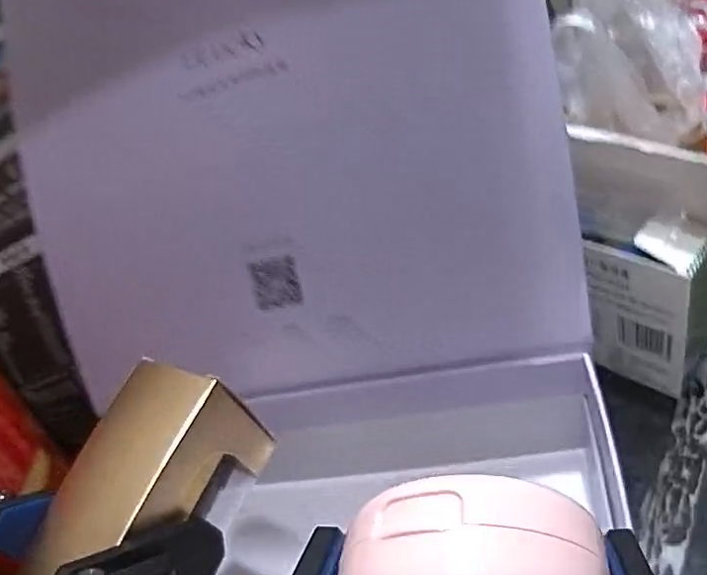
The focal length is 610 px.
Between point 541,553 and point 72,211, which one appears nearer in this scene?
point 541,553

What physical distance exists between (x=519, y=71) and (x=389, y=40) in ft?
0.146

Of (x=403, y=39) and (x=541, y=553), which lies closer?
(x=541, y=553)

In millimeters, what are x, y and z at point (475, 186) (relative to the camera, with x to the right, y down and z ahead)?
(40, -34, 200)

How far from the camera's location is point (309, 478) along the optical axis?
0.267 m

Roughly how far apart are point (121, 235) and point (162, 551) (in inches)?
5.32

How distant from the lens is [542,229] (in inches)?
7.80

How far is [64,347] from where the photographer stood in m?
0.281

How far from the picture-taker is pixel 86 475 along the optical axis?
169mm

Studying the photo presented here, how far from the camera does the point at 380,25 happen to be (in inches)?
7.60

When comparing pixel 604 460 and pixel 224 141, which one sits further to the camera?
pixel 224 141

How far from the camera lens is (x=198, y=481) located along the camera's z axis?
16.3cm

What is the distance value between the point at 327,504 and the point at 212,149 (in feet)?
0.508

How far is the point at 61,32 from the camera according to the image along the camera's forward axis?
22.2cm

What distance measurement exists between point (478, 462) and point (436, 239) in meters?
0.101

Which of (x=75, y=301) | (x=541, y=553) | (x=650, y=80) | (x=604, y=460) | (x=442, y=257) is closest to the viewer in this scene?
(x=541, y=553)

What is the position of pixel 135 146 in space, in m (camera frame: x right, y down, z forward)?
(-0.087, -0.056, 0.226)

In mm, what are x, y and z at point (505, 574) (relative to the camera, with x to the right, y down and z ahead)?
(21, 41, 79)

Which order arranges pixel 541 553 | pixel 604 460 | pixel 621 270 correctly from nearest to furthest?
pixel 541 553
pixel 604 460
pixel 621 270

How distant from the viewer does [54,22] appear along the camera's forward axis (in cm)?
22.1

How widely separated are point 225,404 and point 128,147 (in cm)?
11.8

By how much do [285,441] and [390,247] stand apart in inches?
3.92

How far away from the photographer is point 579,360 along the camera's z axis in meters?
0.207
